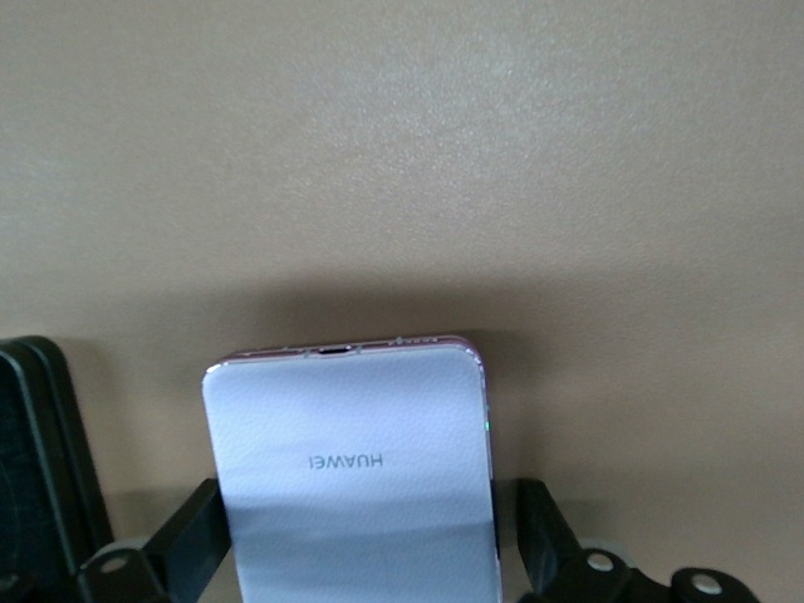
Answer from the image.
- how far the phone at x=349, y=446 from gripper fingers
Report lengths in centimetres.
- 4.5 cm
